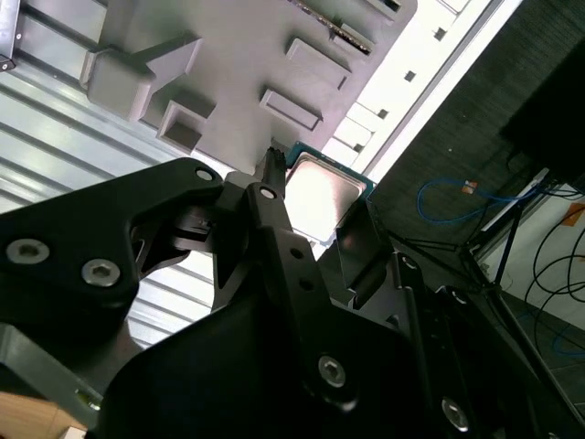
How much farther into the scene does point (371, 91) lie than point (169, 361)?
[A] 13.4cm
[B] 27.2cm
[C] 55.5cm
B
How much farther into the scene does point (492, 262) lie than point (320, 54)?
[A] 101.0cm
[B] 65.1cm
A
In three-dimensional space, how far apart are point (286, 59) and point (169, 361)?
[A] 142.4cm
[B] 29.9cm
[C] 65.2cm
B
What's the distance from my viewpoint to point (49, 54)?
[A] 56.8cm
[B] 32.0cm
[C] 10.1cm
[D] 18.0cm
B
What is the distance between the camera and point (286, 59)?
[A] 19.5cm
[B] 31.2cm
B
